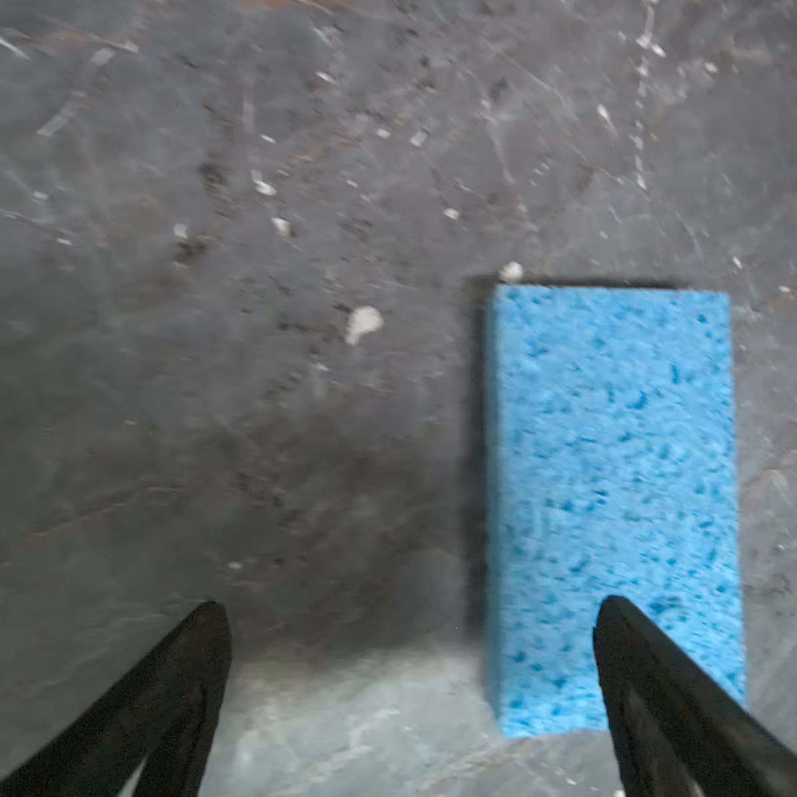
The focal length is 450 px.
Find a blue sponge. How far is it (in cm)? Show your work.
Location: (612, 386)
Edge pixels: (490, 512), (736, 501)
Size in pixels = √((736 − 490)² + (512 − 501)²) = 246 px
Physical size ≈ 7.6 cm
Depth = focal length × physical size / size in pixels = 450 × 7.6 / 246 = 13.9 cm
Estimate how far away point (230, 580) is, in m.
0.13
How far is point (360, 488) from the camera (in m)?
0.14
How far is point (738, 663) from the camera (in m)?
0.13
